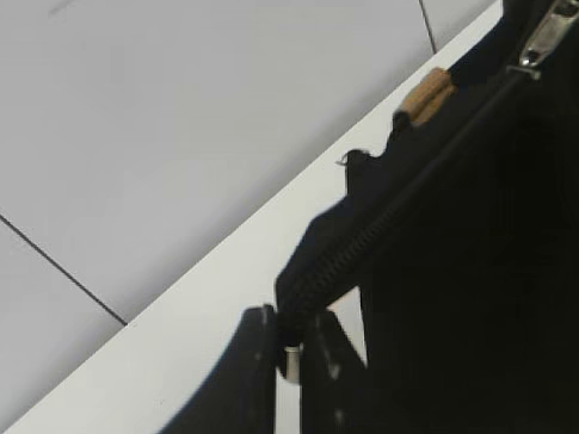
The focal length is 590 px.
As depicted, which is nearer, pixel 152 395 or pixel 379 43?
pixel 152 395

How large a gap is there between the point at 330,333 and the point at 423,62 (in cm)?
52.4

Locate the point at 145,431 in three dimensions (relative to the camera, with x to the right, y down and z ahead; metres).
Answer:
(-0.099, 0.147, 0.410)

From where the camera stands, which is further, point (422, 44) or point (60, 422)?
point (422, 44)

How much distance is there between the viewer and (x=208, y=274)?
484mm

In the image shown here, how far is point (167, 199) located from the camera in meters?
0.47

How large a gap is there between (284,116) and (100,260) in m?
0.19

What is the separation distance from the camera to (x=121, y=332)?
1.563 ft

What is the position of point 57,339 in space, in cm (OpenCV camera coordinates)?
(-18.3, 9.7, 46.7)

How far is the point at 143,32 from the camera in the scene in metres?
0.40

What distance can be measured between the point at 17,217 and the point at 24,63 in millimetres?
107

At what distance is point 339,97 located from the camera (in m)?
0.54

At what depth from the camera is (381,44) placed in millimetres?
539

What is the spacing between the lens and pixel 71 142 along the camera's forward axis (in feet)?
1.32

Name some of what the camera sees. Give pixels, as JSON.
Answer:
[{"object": "bag", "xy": [516, 289]}]

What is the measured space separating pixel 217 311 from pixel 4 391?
6.96 inches

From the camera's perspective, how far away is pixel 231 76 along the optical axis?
45.7cm
